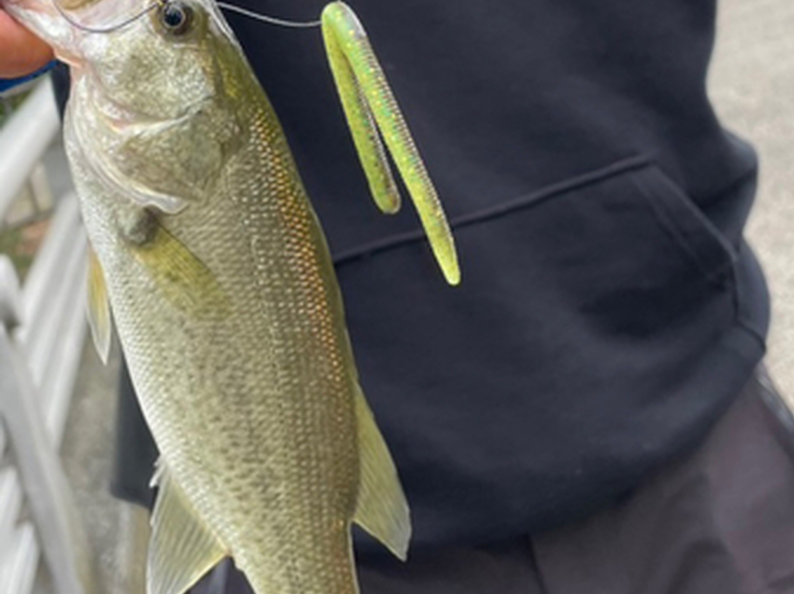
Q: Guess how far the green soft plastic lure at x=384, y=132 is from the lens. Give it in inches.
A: 22 in
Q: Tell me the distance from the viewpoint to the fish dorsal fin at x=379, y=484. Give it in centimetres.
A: 64 cm
